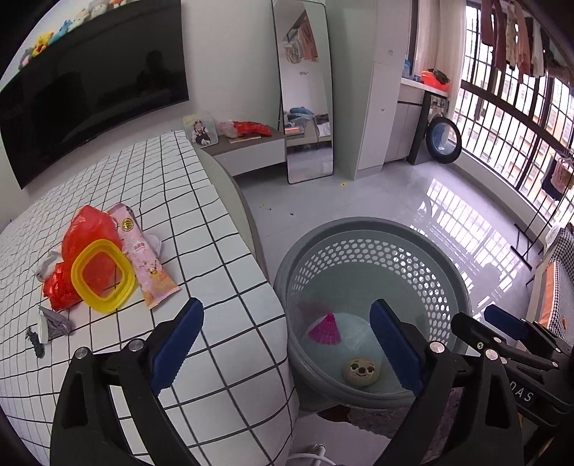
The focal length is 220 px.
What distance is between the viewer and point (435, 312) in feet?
0.897

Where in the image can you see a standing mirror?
(305, 90)

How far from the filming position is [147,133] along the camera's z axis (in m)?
1.079

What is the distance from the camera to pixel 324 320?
1.508ft

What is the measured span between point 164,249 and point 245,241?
10.3cm

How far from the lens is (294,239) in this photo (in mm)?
1248

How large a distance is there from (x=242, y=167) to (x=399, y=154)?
61.12 inches

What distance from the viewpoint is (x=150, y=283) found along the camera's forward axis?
0.185 meters

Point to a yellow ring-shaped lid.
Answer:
(102, 276)

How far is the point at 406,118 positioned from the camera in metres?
1.574

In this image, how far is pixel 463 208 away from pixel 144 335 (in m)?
2.317

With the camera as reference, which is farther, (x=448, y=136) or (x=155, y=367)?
(x=448, y=136)

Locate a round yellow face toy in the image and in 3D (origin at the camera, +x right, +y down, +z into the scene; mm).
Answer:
(361, 371), at (141, 251, 349)

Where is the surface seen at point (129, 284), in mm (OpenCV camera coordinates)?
(-177, 50, 197)

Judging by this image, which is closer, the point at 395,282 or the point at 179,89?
the point at 395,282

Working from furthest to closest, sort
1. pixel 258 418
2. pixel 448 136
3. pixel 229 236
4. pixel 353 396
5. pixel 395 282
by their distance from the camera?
1. pixel 448 136
2. pixel 395 282
3. pixel 229 236
4. pixel 353 396
5. pixel 258 418

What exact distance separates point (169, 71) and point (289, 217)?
1.210 meters

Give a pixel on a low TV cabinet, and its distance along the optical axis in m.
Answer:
[251,151], 1.320 m

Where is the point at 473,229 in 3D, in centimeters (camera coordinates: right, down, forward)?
(158.8, -9.1, 137.4)

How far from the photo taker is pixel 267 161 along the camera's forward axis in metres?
1.433

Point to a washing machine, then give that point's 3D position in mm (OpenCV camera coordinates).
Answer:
(443,140), at (1746, -1116, 1806)

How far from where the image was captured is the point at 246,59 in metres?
1.046

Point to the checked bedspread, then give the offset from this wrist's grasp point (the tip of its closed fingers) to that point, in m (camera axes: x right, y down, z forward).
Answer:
(172, 201), offset (-0.176, -0.095, 0.173)
